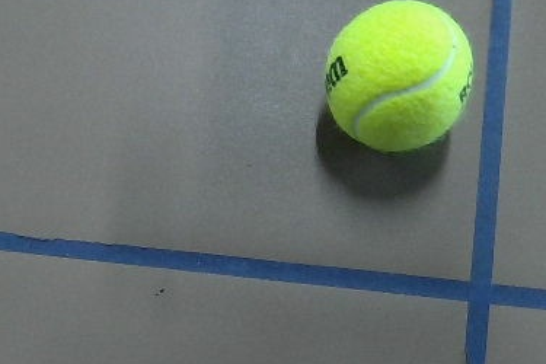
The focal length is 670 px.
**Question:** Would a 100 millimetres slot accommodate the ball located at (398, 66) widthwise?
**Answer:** Yes.

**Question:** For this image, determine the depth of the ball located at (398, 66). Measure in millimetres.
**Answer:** Approximately 288 millimetres.

